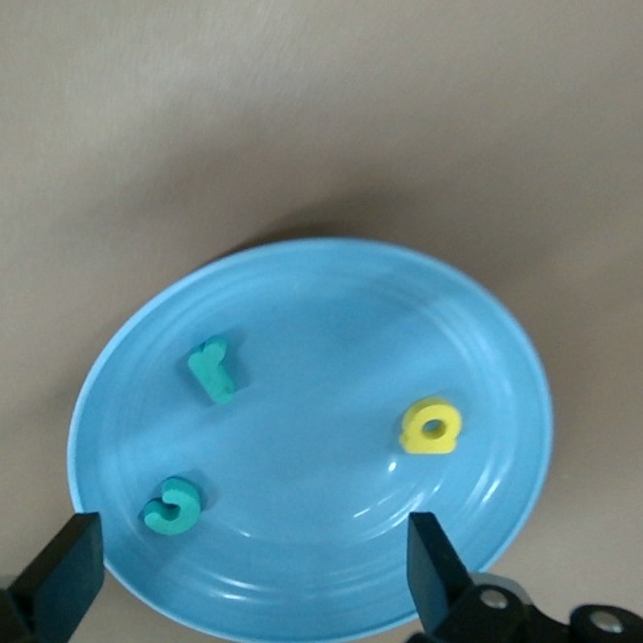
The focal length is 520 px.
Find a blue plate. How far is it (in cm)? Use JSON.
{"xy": [343, 331], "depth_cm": 21.3}
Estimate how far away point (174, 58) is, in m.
0.18
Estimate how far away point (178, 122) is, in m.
0.18
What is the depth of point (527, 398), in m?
0.21
